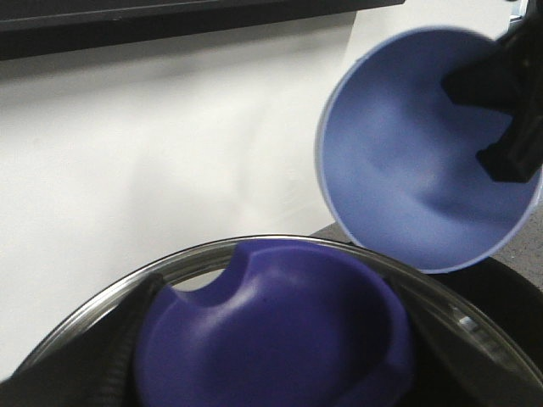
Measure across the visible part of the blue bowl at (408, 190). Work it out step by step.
True size ≈ 14.9 cm
Edges: (383, 43), (461, 267)
Apparent size = √((461 − 383)² + (267 − 43)²) = 237 px
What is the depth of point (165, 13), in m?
0.305
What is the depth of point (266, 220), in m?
0.543
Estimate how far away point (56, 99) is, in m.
0.340
